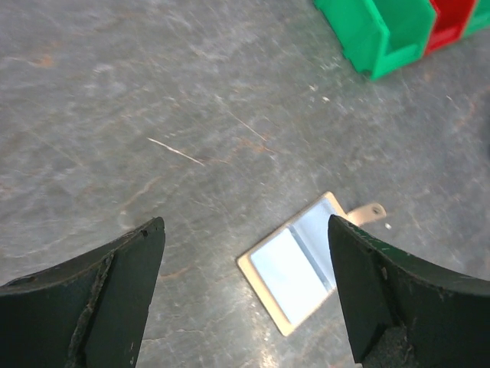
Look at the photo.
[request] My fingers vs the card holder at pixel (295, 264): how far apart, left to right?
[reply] right: 5.7 centimetres
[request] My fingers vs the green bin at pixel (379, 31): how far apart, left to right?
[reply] right: 17.6 centimetres
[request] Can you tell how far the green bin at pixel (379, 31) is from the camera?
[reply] 39.6 centimetres
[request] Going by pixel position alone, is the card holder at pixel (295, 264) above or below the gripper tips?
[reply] below
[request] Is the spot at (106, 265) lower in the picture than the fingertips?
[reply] yes
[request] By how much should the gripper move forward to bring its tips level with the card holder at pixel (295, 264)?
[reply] 7.9 centimetres
